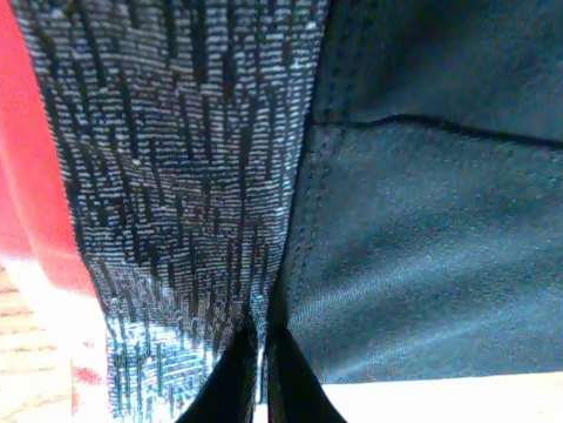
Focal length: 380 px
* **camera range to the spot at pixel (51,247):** 7.2 centimeters.
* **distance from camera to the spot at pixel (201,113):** 6.0 centimeters.
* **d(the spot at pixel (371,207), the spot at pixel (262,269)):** 2.6 centimeters.
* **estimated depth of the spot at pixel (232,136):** 6.3 centimeters.
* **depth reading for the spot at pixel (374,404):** 13.3 centimeters.
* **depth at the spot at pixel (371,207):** 7.8 centimeters.
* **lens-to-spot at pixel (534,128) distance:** 7.0 centimeters.
